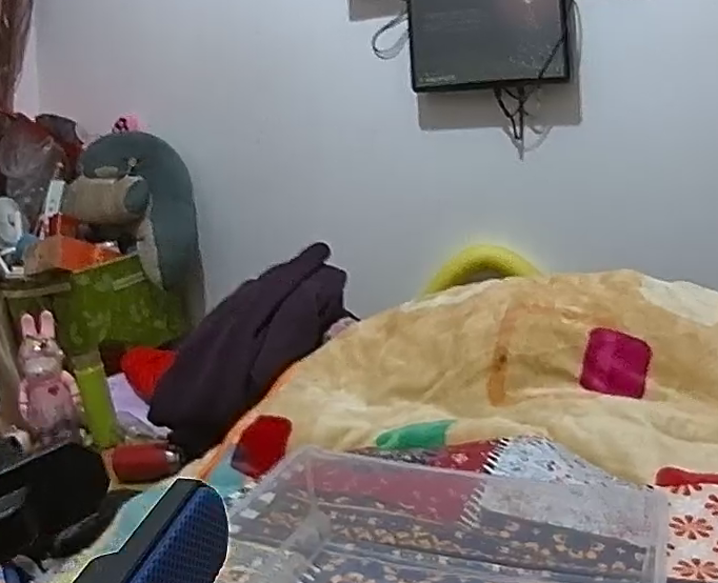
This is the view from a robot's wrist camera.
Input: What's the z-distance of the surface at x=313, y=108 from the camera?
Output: 1.77 m
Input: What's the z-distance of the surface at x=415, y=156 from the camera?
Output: 1.68 m
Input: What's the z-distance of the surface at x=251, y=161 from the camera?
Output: 1.89 m
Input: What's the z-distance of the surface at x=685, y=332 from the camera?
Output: 0.76 m
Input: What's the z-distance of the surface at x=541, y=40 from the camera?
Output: 1.39 m
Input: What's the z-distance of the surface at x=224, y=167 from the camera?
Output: 1.93 m
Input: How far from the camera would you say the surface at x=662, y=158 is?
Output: 1.42 m
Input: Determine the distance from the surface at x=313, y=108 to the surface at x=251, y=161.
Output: 0.26 m
